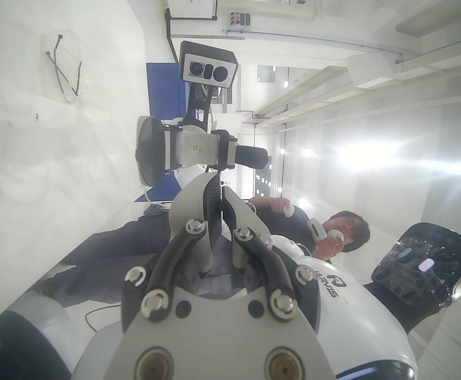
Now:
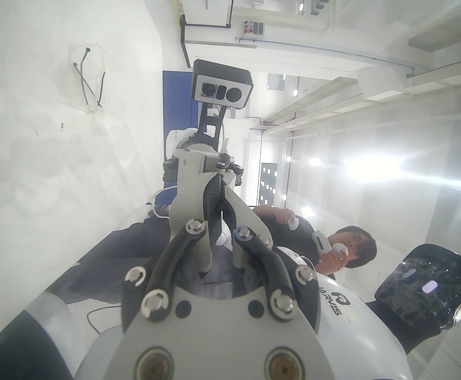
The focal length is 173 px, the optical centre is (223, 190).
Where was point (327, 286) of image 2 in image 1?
[323, 270]
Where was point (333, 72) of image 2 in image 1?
[322, 62]
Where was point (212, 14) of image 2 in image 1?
[198, 7]
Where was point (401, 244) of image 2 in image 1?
[396, 229]
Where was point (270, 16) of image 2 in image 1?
[257, 6]
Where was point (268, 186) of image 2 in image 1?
[263, 179]
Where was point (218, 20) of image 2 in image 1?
[204, 13]
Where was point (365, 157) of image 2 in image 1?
[357, 145]
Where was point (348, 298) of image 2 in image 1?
[344, 280]
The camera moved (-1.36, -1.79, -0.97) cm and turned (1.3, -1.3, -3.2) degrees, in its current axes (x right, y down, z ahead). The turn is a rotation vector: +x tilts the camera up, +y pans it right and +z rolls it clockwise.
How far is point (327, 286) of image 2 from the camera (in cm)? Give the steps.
In image 1: (323, 270)
Lens distortion: small
Corrected for the turn = (323, 270) rotated by (-1.3, 1.3, 3.2) degrees = (325, 282)
Parallax in y = 282 - 286 = -4 px, too small to triangulate
Estimated depth ≈ 36.7 cm
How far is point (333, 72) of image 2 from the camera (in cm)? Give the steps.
In image 1: (322, 62)
Lens distortion: too large to triangulate
Estimated depth ≈ 443.9 cm
